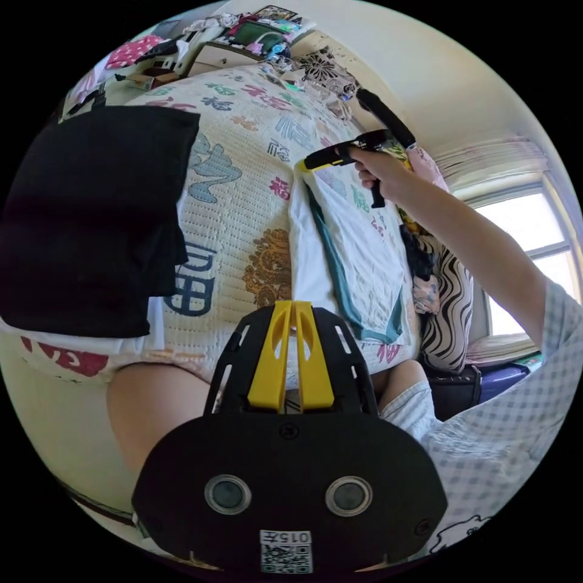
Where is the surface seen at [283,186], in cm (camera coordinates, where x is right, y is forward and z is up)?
(-2.0, 27.5, 20.5)

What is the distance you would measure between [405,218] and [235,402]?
56.22 inches

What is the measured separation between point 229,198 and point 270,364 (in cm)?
23.0

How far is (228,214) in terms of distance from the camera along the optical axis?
20.3cm

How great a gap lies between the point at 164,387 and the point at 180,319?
0.07 m

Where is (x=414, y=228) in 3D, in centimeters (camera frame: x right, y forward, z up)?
(96.9, 110.2, 56.1)

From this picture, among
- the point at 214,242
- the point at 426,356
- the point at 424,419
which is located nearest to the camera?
the point at 214,242

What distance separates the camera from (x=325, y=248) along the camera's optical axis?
307 millimetres

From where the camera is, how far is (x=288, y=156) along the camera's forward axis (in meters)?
0.30

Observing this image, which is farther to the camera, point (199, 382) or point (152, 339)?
point (199, 382)

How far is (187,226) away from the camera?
16.6 centimetres

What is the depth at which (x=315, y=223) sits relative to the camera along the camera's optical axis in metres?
0.31

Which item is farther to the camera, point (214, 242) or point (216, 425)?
point (214, 242)

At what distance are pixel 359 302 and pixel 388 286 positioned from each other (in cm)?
21.7

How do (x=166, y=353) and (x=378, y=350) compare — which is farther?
(x=378, y=350)

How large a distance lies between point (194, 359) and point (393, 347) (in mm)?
546

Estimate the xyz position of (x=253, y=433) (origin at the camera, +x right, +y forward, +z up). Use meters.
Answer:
(-0.013, 0.044, -0.044)

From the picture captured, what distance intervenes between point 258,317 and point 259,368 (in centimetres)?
3.7

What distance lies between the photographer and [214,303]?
16.4 centimetres

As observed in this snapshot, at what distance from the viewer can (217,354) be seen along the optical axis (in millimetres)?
158

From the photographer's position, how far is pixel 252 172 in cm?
23.7

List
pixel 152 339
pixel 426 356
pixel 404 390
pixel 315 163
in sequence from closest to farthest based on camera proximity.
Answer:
1. pixel 152 339
2. pixel 315 163
3. pixel 404 390
4. pixel 426 356

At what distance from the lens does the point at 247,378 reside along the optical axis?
68mm
